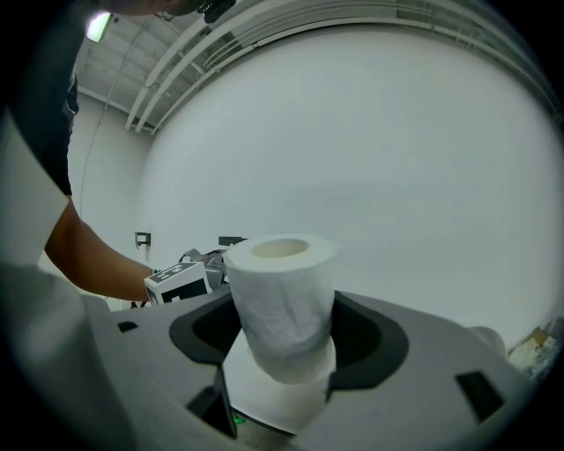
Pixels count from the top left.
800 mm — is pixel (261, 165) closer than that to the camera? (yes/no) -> Yes.
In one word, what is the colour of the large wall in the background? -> White
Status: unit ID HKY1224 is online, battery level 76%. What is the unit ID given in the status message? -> The unit ID is HKY1224.
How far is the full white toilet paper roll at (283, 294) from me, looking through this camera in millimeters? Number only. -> 69
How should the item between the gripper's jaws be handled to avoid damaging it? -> Grip gently to avoid crushing it
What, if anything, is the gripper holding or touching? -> A roll of toilet paper
